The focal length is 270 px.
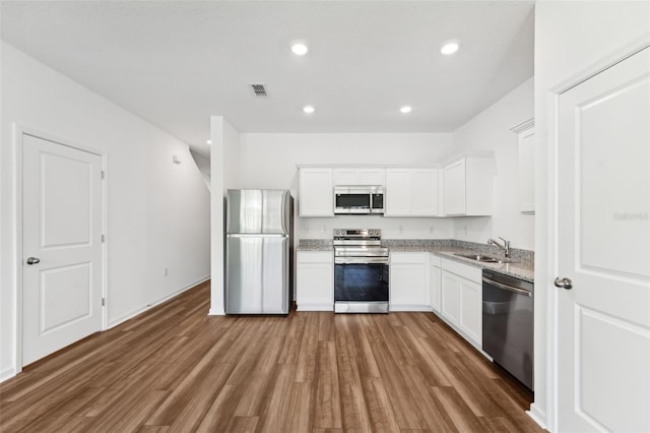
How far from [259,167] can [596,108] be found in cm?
398

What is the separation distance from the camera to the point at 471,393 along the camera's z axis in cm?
201

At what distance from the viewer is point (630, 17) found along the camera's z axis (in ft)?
4.06

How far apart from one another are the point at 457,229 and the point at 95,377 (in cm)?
462

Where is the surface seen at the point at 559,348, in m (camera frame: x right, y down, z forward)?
(1.42, 0.80, 1.62)

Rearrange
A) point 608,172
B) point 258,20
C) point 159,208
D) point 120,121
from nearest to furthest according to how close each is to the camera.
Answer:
point 608,172
point 258,20
point 120,121
point 159,208

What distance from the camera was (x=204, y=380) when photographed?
2.19 m

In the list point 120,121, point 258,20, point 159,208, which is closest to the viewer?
point 258,20

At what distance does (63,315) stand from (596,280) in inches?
170

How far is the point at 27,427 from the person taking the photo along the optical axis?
1.70 metres

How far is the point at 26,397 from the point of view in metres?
1.97

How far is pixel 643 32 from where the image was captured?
1190 mm

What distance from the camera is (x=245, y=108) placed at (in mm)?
3469

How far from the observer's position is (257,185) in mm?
4465

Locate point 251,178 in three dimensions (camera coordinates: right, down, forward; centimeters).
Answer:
(-123, -64, 448)

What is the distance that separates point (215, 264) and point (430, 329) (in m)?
2.92

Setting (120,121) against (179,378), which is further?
(120,121)

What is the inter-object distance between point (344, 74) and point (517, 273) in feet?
7.62

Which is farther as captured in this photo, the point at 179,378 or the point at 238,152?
the point at 238,152

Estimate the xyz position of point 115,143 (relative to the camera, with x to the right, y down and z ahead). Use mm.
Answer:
(-2637, -913, 3369)

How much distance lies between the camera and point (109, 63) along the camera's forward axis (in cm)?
248

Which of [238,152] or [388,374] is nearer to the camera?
[388,374]

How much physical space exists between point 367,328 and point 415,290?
1011mm
